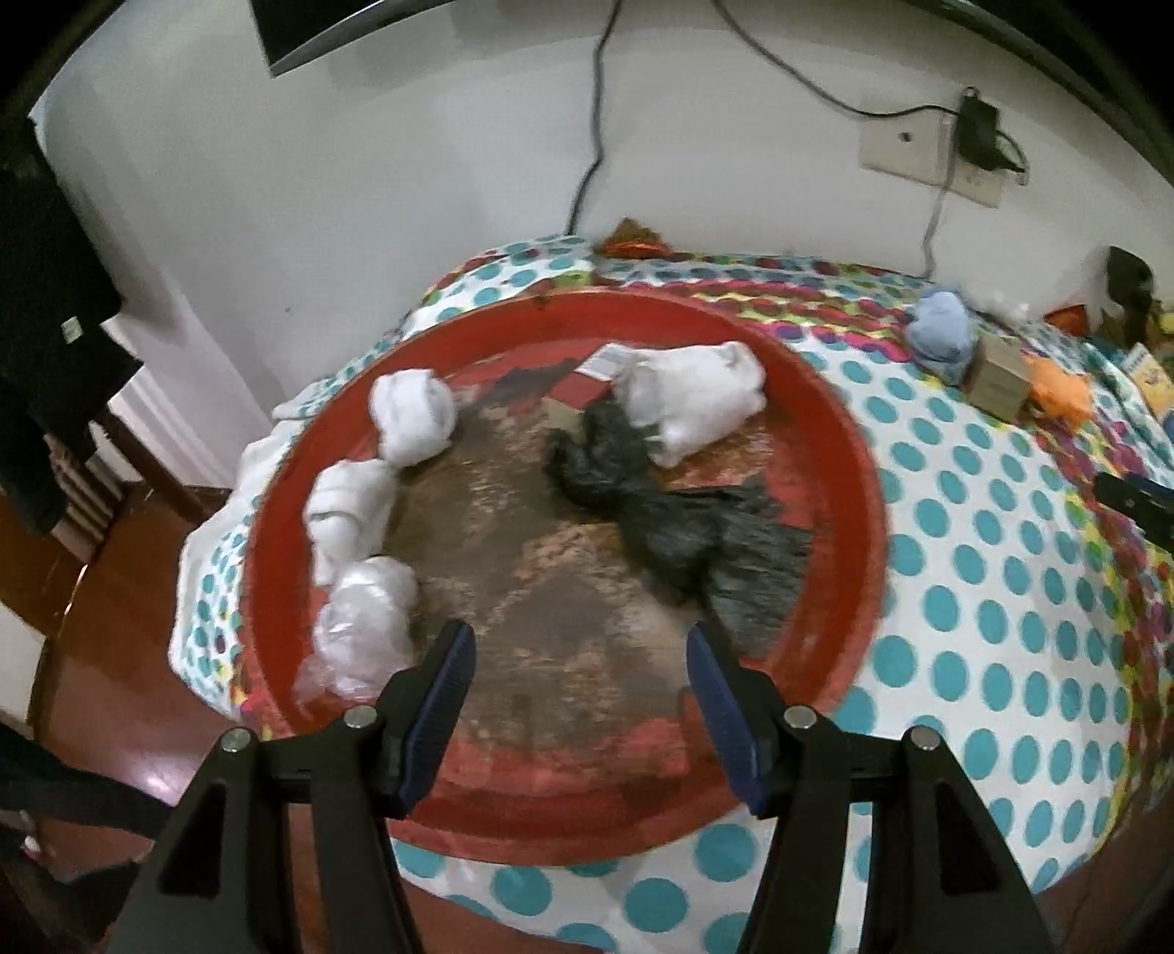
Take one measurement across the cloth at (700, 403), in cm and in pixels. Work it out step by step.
Actual size ≈ 5.1 cm
Edge pixels: (669, 349), (721, 438)
Size in the image = √((721 − 669)² + (438 − 349)²) = 103 px
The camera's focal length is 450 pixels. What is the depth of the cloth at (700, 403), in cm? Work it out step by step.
Depth = focal length × actual size / size in the image = 450 × 5.1 / 103 = 22.3 cm
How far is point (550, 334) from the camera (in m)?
0.311
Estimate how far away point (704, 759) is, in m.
0.148
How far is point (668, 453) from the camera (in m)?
0.213
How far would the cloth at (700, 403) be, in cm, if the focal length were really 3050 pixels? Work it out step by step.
Depth = focal length × actual size / size in the image = 3050 × 5.1 / 103 = 151.0 cm
